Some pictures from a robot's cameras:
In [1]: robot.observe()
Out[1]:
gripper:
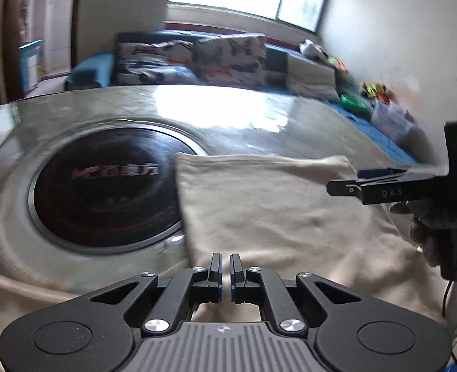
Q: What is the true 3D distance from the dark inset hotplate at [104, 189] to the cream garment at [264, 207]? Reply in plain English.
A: From the dark inset hotplate at [104, 189] to the cream garment at [264, 207] it is 0.178 m.
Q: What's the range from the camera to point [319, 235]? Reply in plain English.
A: Along the camera's viewing axis, point [319, 235] is 0.232 m out.
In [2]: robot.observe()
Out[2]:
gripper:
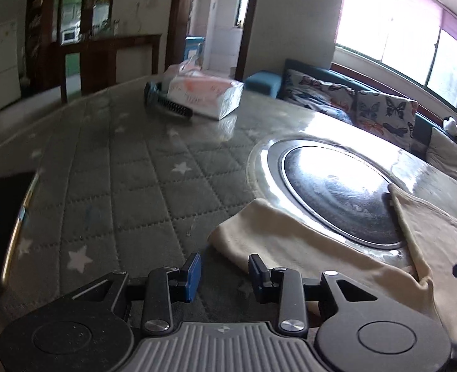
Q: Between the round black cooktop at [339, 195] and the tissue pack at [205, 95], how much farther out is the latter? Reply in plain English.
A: The tissue pack at [205, 95] is more remote from the camera than the round black cooktop at [339, 195] by 0.107 m.
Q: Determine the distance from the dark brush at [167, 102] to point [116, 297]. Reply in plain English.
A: The real-world distance between the dark brush at [167, 102] and point [116, 297] is approximately 0.399 m.
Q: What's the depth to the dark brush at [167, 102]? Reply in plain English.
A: In camera coordinates, the dark brush at [167, 102] has a depth of 0.410 m.
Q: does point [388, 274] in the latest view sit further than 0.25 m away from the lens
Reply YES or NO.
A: NO
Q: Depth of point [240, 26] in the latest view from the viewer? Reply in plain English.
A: The distance between the lens and point [240, 26] in the latest view is 3.153 m.
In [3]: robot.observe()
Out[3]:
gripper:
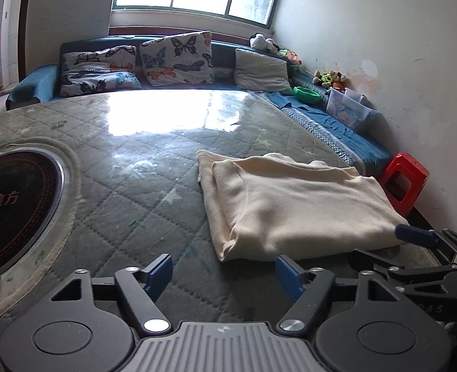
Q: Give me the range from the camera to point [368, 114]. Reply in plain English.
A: From the lens, point [368, 114] is about 1.518 m away.
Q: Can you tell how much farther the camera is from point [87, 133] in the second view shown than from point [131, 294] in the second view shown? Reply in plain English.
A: The difference in camera distance, point [87, 133] in the second view shown minus point [131, 294] in the second view shown, is 0.231 m.
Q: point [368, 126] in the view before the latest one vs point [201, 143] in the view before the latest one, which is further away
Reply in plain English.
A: Ranking point [368, 126] in the view before the latest one and point [201, 143] in the view before the latest one by depth, the farther comes out as point [368, 126] in the view before the latest one.
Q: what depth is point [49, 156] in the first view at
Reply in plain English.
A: Judging by eye, point [49, 156] in the first view is 0.254 m from the camera.
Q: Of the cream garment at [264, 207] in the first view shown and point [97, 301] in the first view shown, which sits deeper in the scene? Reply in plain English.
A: Of the pair the cream garment at [264, 207] in the first view shown and point [97, 301] in the first view shown, the one farther out is the cream garment at [264, 207] in the first view shown.
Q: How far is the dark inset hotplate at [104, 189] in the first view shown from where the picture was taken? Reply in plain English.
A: The dark inset hotplate at [104, 189] in the first view shown appears at a camera distance of 0.233 m.
